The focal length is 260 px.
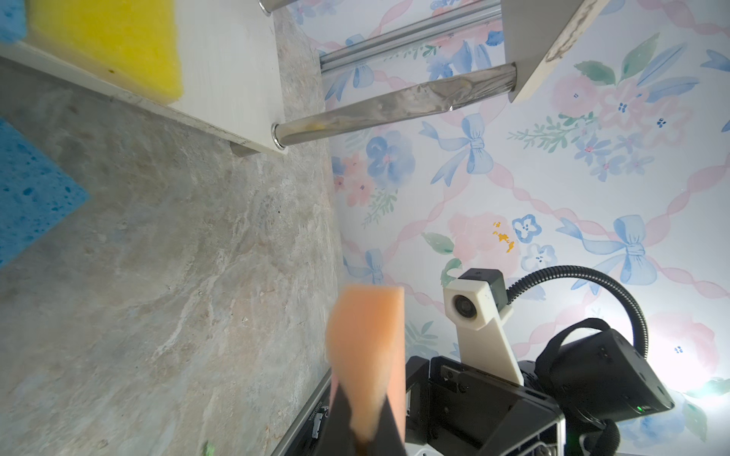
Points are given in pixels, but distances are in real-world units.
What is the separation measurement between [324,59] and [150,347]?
735 millimetres

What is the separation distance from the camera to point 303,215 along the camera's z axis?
50.0 centimetres

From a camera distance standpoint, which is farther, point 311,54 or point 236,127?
point 311,54

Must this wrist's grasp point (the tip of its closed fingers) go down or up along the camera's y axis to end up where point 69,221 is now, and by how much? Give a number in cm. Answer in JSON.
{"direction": "up", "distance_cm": 6.0}

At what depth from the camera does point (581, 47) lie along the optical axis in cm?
57.2

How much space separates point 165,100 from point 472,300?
0.836 feet

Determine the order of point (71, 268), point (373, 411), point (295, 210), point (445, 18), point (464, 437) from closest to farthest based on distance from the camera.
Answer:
point (373, 411), point (71, 268), point (464, 437), point (295, 210), point (445, 18)

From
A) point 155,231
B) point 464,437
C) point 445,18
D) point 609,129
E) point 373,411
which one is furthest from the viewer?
point 445,18

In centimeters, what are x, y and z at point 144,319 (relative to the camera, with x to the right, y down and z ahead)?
(-18.4, 6.8, 21.8)

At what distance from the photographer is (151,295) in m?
0.225

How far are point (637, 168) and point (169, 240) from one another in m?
0.850

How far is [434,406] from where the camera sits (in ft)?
0.756

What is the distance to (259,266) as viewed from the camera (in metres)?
0.364

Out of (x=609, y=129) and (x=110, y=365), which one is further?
(x=609, y=129)

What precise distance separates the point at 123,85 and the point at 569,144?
76.7 cm

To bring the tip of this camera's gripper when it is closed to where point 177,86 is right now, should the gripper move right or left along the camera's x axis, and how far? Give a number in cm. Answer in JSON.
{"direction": "left", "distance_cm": 12.3}

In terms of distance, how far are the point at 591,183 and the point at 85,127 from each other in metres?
0.825

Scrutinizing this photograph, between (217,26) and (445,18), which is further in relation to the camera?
(445,18)

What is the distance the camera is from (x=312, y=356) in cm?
47.8

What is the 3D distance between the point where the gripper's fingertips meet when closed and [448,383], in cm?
16.6

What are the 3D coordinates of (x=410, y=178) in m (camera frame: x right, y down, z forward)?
(0.139, -0.141, 0.695)

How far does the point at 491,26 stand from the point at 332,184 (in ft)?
1.730

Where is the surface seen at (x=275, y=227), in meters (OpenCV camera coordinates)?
(-0.134, -0.011, 0.409)

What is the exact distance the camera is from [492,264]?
64.4 cm

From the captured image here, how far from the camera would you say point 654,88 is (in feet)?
1.762

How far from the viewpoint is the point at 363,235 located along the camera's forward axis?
29.24 inches

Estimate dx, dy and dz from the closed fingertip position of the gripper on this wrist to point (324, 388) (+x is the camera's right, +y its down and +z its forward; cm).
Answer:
(-6.7, 23.0, 40.3)
